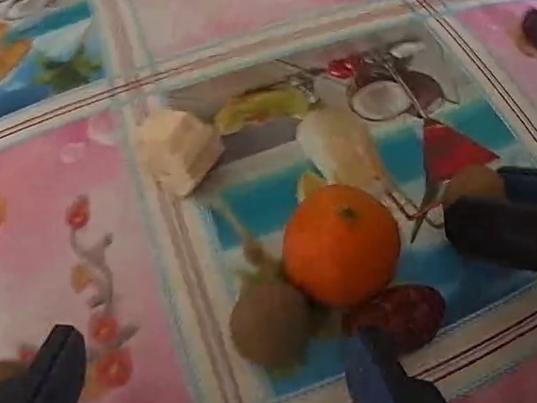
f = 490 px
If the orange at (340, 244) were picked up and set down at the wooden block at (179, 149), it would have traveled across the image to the left.
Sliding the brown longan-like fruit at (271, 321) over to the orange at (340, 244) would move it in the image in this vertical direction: up.
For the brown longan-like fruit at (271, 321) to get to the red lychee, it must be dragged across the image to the right.
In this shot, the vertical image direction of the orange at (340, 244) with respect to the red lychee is up.
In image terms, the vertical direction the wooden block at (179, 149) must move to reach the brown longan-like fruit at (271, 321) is down.
